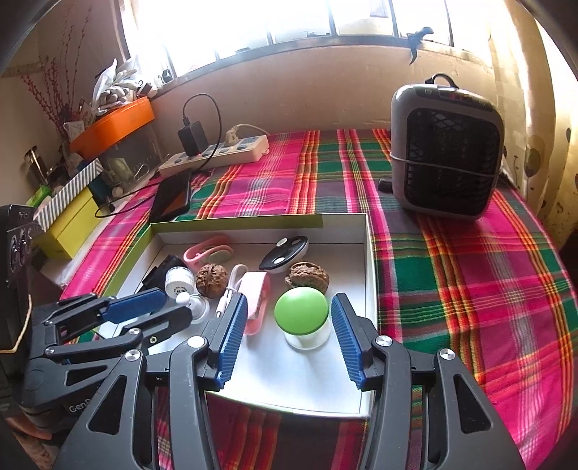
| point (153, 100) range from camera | 17.6 inches |
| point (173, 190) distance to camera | 13.6 inches |
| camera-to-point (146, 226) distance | 11.9 inches |
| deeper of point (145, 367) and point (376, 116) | Point (376, 116) |
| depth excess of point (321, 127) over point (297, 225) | 10.5 inches |
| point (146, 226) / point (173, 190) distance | 3.2 inches |
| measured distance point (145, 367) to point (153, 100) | 26.6 inches |
